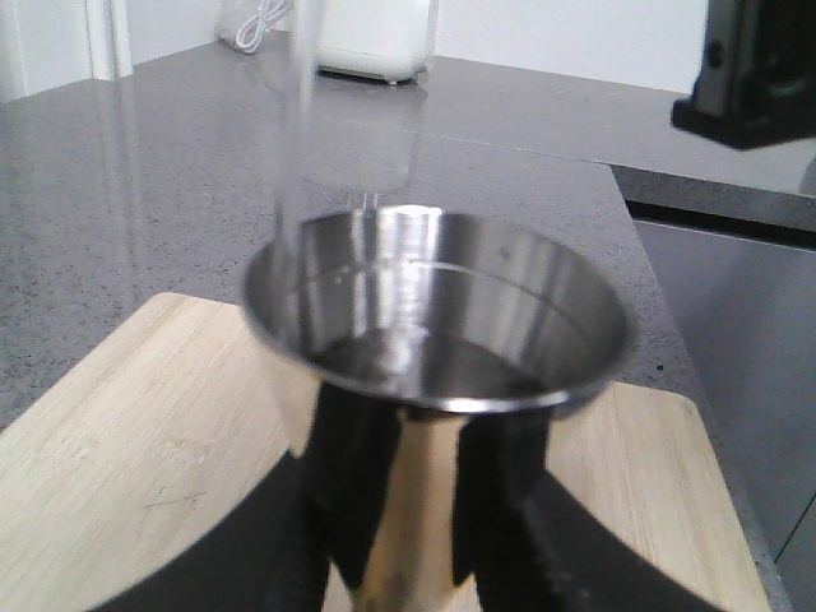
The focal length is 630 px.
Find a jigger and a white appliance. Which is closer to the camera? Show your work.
Jigger: pixel (435, 332), depth ≈ 10.7 cm
White appliance: pixel (375, 38), depth ≈ 90.6 cm
Comparison: 10.7 < 90.6
Closer to the camera: jigger
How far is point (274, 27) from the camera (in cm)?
114.7
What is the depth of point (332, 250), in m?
0.091
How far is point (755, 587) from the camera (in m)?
0.215
